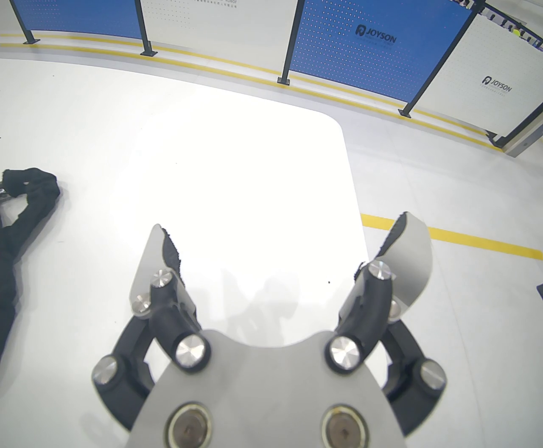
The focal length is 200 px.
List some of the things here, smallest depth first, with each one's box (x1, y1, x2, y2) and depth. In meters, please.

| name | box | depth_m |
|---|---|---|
| blue barrier panel | [290, 0, 470, 102] | 1.893 |
| white barrier panel | [141, 0, 297, 72] | 1.893 |

